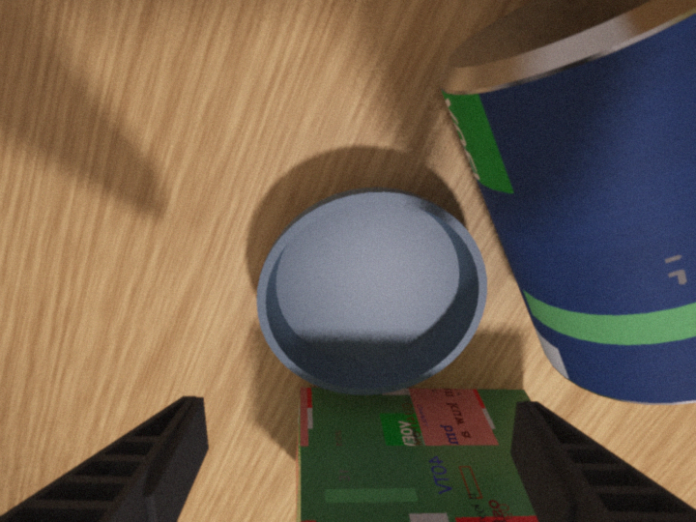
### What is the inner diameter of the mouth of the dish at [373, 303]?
7.6 centimeters

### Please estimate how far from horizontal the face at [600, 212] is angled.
32 degrees

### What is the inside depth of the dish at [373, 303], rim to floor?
1.4 centimeters

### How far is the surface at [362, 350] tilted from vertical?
90 degrees

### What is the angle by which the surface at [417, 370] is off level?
85 degrees

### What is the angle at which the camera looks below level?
64 degrees

